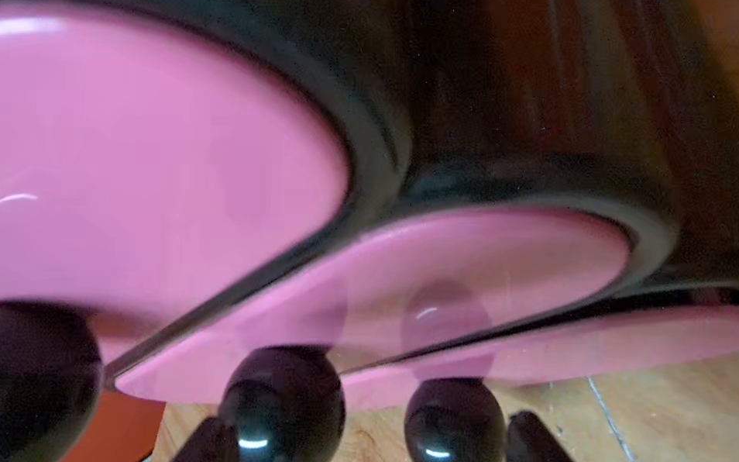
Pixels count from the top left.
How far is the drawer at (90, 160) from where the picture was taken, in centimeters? ~5.9 centimetres
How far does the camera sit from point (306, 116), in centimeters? ~5.2 centimetres
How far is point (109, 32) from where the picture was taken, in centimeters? ~4.3 centimetres
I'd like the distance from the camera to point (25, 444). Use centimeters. ~9.6 centimetres
